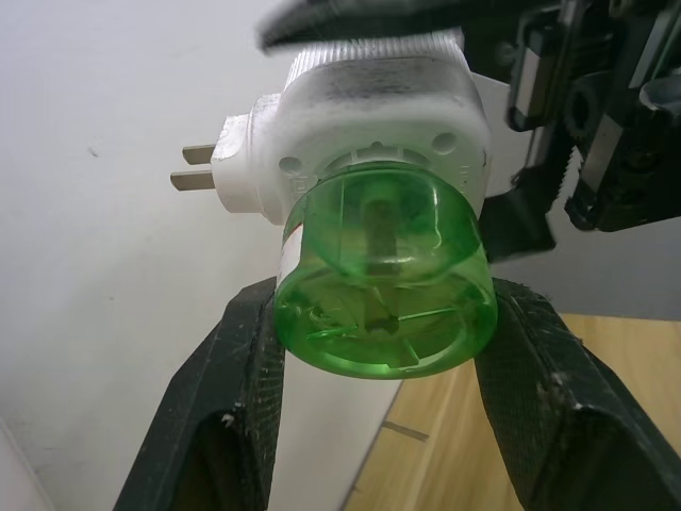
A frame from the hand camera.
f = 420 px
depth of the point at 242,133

0.103 m.

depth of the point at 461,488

0.334 m.

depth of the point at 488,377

0.080 m.

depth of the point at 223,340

0.070 m.

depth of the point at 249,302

0.080 m.

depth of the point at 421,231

0.071 m.

